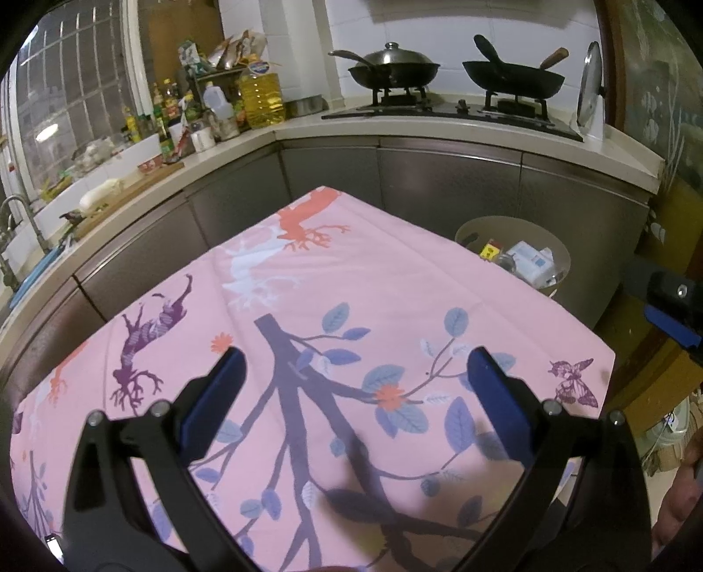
Prompt: How far into the scene is point column 466, row 470, counting from the camera? (in cm) A rough figure will do. Tell me briefly.
Response: Around 17 cm.

Prompt: Which is closest to the camera between point column 190, row 312 and point column 312, row 47? Tell me briefly.
Response: Point column 190, row 312, by the look of it.

Prompt: Distance, the pink floral tablecloth at column 395, row 281 to point column 373, row 115? (in cm) A rough figure will do. Tell me briefly.
Response: Around 57 cm, point to point.

Prompt: Okay, how far behind point column 577, row 361 does point column 373, row 115 sit? (in cm) A rough figure will do. Tell me briefly.
Response: About 45 cm.

Prompt: How far from the camera would you say the pink floral tablecloth at column 395, row 281 is? (in cm) A rough figure will do. Tell me briefly.
Response: 33 cm, roughly.

Prompt: Point column 520, row 305 or point column 489, row 252: which one is nearer the camera? Answer in a sentence.
Response: It's point column 520, row 305.

